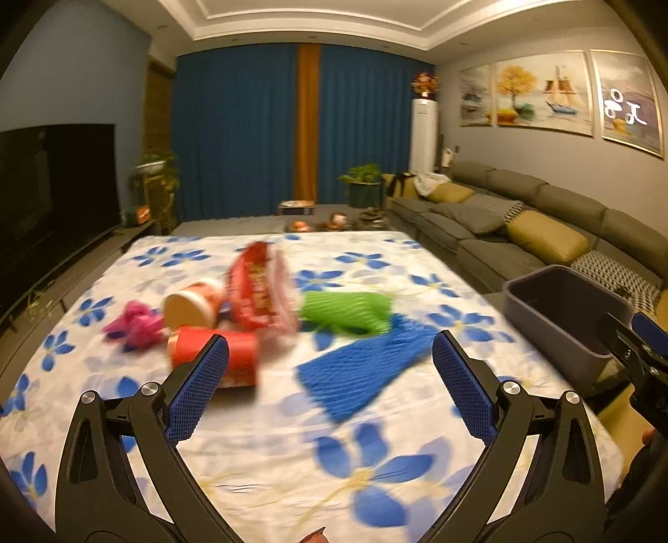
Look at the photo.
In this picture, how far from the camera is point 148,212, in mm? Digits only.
1820
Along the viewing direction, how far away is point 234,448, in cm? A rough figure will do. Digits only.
16
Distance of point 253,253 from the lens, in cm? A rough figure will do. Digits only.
33
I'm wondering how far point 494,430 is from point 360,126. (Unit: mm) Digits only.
3439
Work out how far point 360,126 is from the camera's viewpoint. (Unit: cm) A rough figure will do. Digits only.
293
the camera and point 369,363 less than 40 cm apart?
Yes
